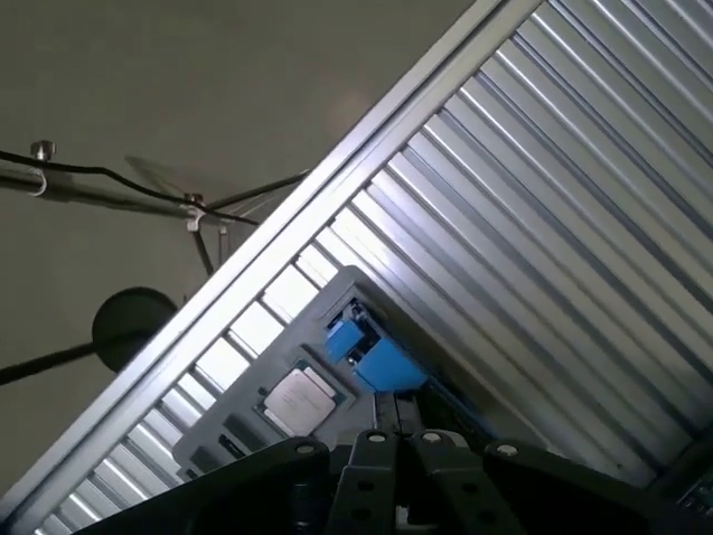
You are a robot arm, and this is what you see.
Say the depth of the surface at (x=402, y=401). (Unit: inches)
6.4
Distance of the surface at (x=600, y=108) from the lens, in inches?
13.4
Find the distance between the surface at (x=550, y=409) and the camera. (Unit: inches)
13.4
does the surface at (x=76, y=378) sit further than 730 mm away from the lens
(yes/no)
yes
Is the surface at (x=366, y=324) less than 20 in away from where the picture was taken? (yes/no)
yes
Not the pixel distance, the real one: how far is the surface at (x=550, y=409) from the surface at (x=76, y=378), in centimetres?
122.6
